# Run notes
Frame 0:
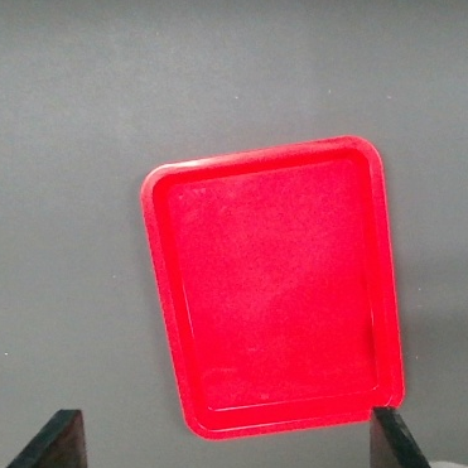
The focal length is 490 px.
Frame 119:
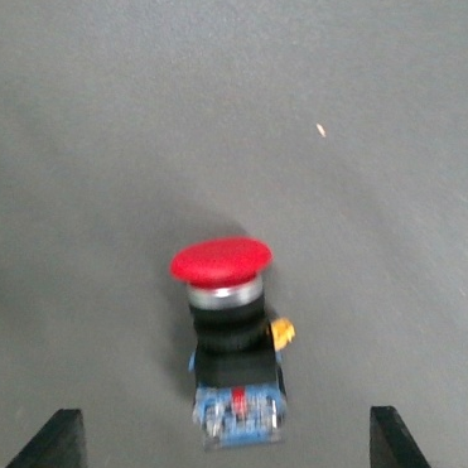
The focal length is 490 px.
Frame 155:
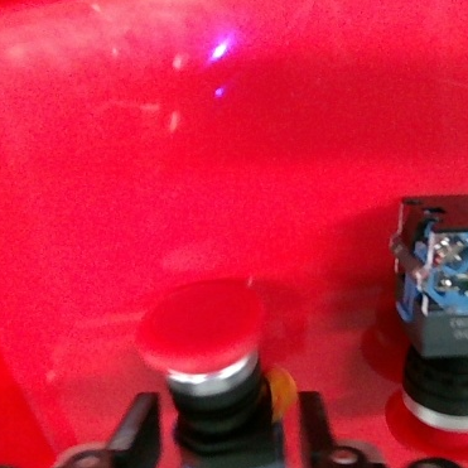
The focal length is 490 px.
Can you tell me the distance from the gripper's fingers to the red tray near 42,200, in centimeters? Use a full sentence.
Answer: The Euclidean distance from the gripper fingertips to the red tray near 42,200 is 10 cm.
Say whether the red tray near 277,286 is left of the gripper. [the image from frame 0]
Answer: no
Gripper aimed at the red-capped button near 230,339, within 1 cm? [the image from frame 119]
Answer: no
